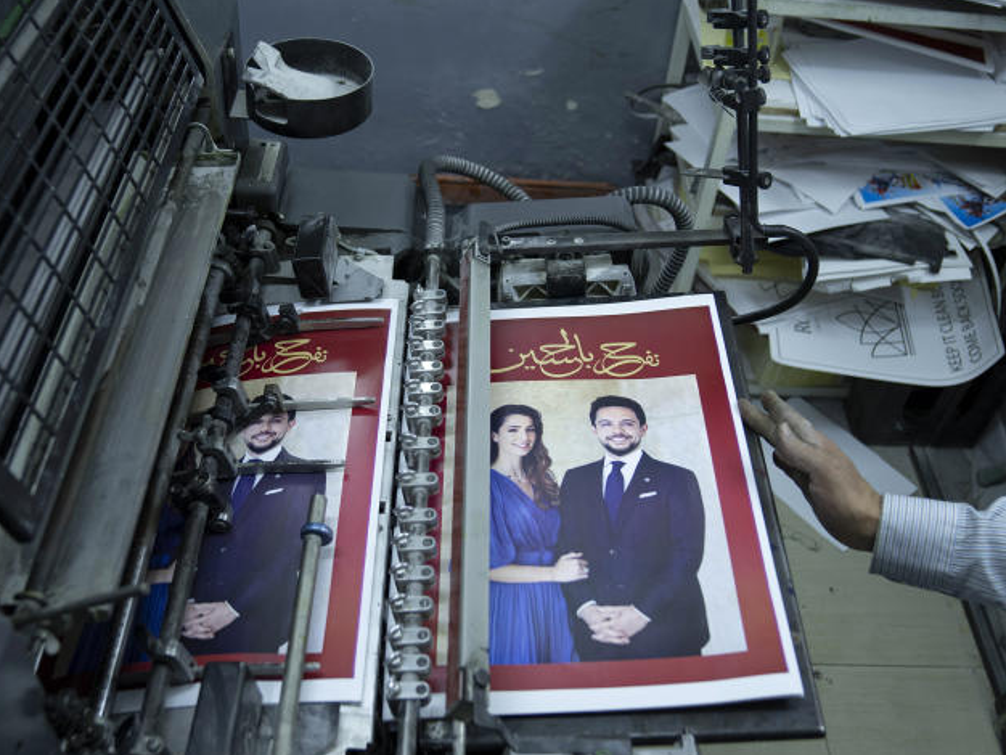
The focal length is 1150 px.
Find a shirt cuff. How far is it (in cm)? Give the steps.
Position in the image: (916, 540)
Opposite edges: (899, 580), (932, 500)
Size in pixels = sqrt((932 - 899)**2 + (580 - 500)**2) = 87 px
Physical size ~ 9.2 cm
Distance from the camera = focal length * physical size / size in pixels = 1150 * 9.2 / 87 = 121.6 cm
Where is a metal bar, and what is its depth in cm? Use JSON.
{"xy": [417, 510], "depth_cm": 113.3}
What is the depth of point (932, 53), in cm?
189.8
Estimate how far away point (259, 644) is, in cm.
109.3
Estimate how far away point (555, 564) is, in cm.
116.3
